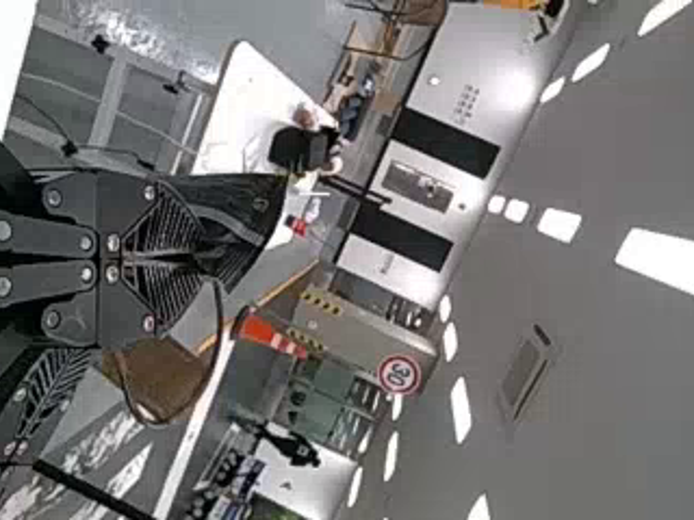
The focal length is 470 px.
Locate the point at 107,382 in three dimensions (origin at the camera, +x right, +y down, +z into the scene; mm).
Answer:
(-1415, 726, 2788)

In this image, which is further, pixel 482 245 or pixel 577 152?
pixel 482 245

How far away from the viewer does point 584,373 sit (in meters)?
3.154

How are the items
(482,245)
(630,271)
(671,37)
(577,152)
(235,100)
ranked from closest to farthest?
(235,100)
(630,271)
(671,37)
(577,152)
(482,245)

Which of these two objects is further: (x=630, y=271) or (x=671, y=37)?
(x=671, y=37)

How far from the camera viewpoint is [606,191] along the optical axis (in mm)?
4093

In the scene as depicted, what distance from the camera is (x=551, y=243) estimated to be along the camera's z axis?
15.923 feet

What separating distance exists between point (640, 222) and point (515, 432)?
1895mm

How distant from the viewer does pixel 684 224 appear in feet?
9.117

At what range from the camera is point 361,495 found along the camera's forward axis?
9.055 metres

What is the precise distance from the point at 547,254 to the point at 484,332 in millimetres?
1411

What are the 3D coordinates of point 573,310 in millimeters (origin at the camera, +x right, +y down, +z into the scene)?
(1818, 409, 3721)

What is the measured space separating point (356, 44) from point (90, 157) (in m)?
3.908

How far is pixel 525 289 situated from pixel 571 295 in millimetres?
1164

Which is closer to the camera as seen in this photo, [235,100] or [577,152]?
[235,100]

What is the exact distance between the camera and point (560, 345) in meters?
3.686

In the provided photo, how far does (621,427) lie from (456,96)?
24.792 ft

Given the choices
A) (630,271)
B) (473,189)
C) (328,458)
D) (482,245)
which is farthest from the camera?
(328,458)

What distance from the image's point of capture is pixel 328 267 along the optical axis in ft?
31.765

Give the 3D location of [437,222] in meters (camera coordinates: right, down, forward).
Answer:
(1.806, -0.762, 9.377)

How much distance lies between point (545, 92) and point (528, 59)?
2.260 feet

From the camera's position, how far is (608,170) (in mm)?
4227

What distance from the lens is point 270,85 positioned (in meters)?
1.258
